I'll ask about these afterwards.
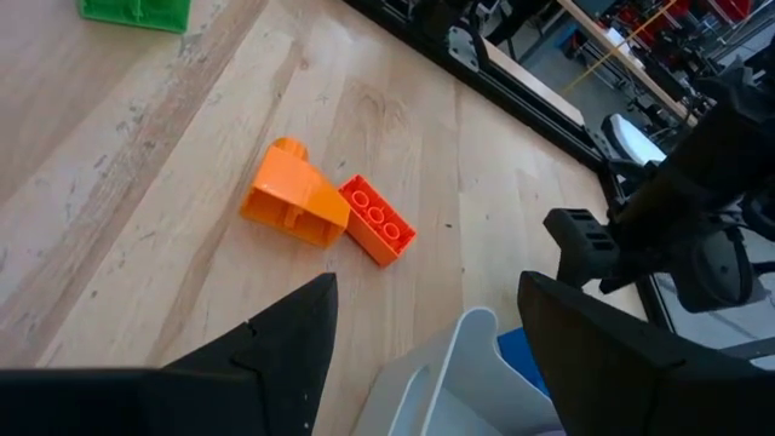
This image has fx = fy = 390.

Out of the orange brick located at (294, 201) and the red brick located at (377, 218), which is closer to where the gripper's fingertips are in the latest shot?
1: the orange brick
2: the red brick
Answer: 1
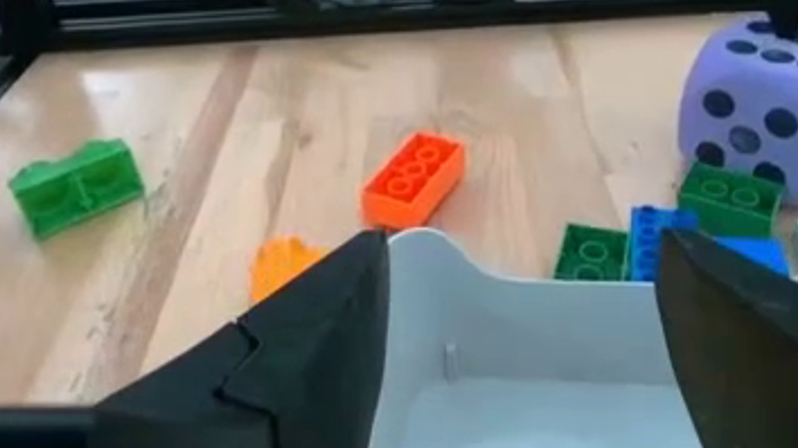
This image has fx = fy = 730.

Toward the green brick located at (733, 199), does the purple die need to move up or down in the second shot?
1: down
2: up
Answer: 1
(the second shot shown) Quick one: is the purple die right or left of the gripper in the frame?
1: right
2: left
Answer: 1
